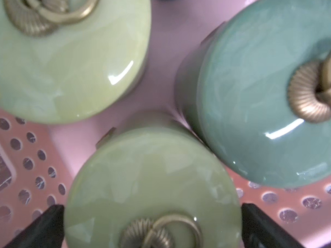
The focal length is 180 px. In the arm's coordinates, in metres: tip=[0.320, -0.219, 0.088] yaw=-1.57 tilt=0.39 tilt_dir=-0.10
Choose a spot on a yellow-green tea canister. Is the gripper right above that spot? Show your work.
Yellow-green tea canister: at (146, 171)
Going straight down, the gripper lands at: (152, 211)
Offset right in the image ~ -0.003 m
Offset up in the image ~ 0.028 m
Image right, in the arm's axes = (cos(yaw), sin(yaw)) = (cos(-1.57), sin(-1.57)) = (0.001, -1.000)
Image up, in the arm's axes = (-sin(yaw), cos(yaw)) = (1.000, 0.001)
Move = offset right * image right + offset up * image up = -0.003 * (0.001, -1.000) + 0.028 * (1.000, 0.001) = (0.028, 0.003) m
Goal = tip + move = (0.320, -0.219) + (0.028, 0.003) = (0.348, -0.216) m
Length of the move = sqrt(0.028**2 + 0.003**2) = 0.028 m
Lined up (within 0.02 m)? 0.028 >= 0.02, so no
